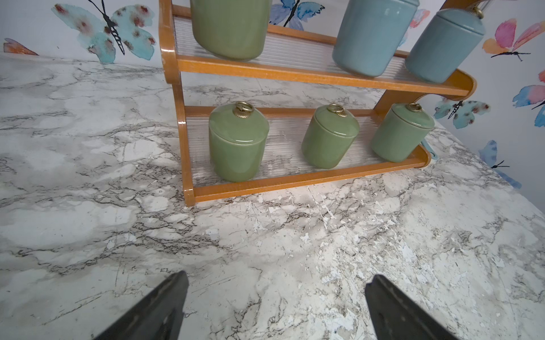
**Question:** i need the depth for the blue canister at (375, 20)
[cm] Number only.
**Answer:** 20.4

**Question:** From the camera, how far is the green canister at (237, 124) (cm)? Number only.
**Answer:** 21.8

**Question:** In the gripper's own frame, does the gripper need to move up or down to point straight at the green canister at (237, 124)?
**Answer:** up

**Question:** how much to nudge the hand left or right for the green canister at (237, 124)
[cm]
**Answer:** 4.3 left

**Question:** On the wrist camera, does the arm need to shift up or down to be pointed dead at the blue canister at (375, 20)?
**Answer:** up

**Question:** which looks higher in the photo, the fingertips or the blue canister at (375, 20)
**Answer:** the blue canister at (375, 20)

